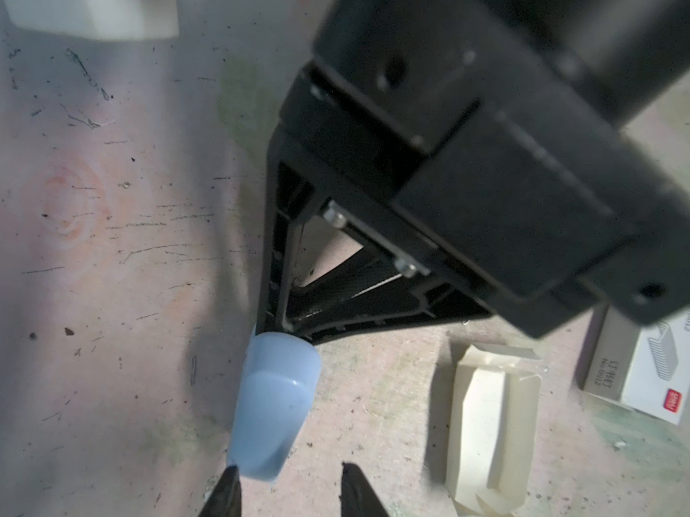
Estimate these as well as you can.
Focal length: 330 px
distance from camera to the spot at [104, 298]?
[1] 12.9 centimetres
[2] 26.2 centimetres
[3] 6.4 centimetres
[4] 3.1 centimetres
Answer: [1]
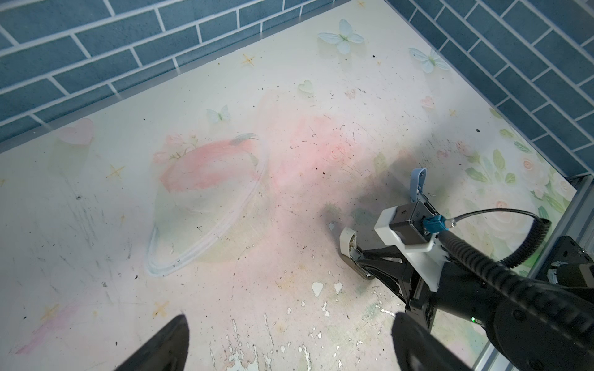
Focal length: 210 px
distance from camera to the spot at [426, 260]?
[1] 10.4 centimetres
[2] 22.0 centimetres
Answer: [2]
